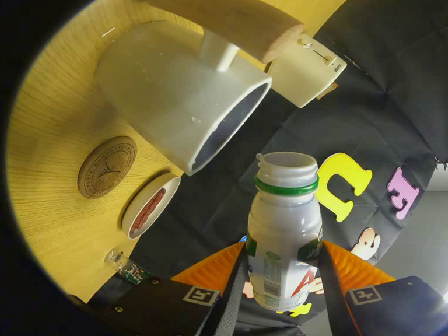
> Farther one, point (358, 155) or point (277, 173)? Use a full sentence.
Of point (358, 155) and point (277, 173), the one with the larger depth is point (358, 155).
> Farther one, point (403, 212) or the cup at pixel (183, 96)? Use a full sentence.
Of point (403, 212) and the cup at pixel (183, 96), the one with the larger depth is point (403, 212).
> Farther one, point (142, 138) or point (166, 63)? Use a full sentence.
Of point (142, 138) and point (166, 63), the one with the larger depth is point (142, 138).
